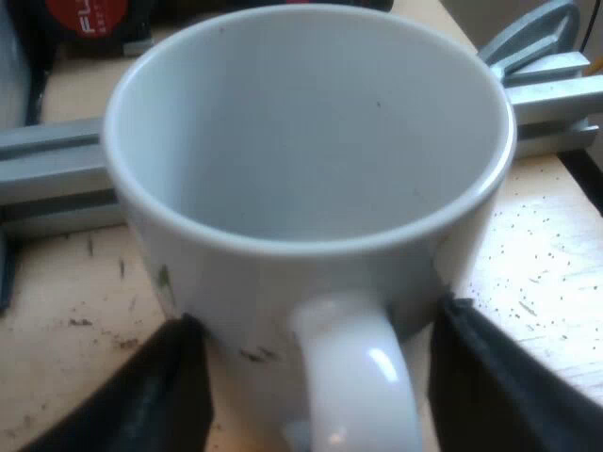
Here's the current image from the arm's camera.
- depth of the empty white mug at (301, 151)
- 15.3 cm.
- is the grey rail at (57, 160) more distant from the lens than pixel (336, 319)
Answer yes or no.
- Yes.
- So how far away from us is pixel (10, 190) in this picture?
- 19.7 cm.
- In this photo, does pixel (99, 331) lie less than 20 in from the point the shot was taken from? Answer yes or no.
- Yes.
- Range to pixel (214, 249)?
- 9.2 cm.
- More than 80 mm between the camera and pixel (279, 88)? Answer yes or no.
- Yes.
